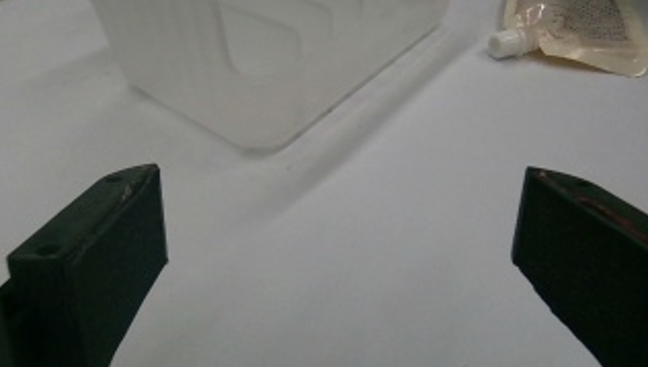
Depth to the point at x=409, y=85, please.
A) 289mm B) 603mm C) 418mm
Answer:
A
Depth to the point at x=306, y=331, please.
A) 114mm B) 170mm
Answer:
B
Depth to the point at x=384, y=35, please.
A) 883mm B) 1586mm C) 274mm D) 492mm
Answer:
C
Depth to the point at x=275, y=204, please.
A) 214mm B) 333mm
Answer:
A
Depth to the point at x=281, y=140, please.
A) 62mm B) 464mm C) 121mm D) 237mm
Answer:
D
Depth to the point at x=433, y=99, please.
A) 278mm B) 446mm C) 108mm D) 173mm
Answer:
A
